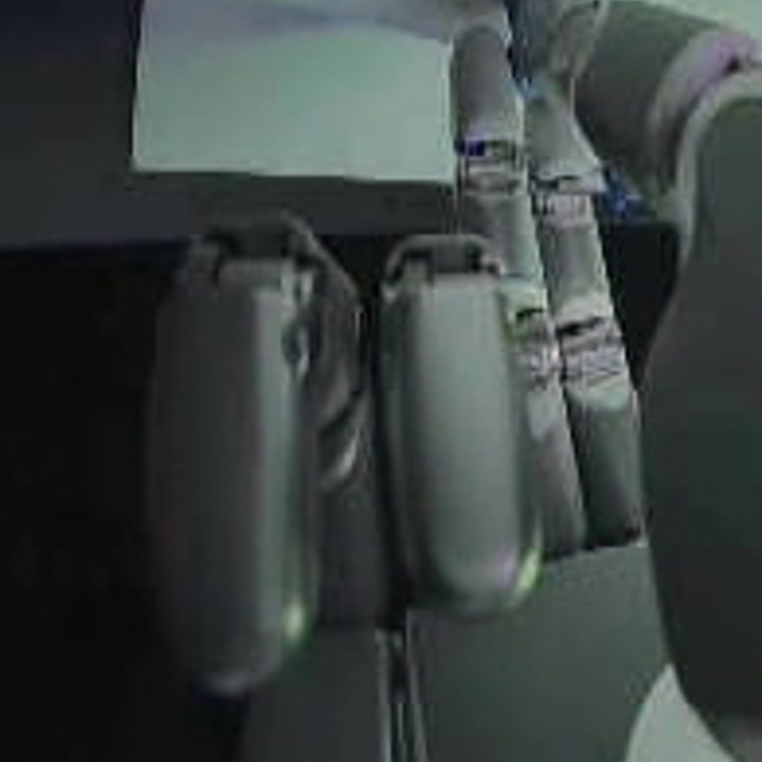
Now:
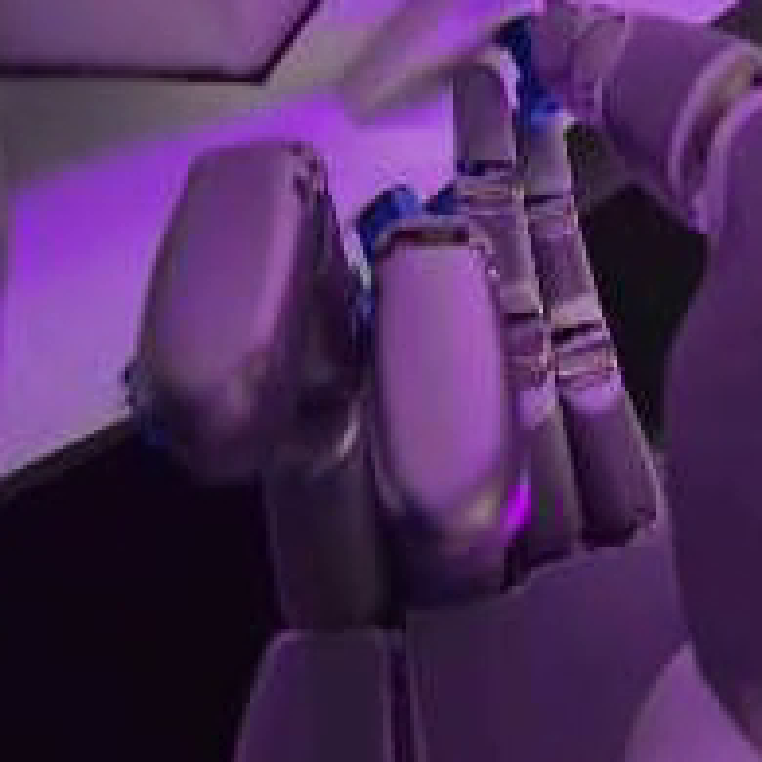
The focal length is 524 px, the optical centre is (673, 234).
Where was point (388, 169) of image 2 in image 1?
out of view
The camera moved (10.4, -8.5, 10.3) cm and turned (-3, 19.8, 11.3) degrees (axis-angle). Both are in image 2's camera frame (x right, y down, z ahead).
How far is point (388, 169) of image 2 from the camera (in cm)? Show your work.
Same point in image 1: out of view, so can't triangulate
Depth by eye ~ 15.3 cm
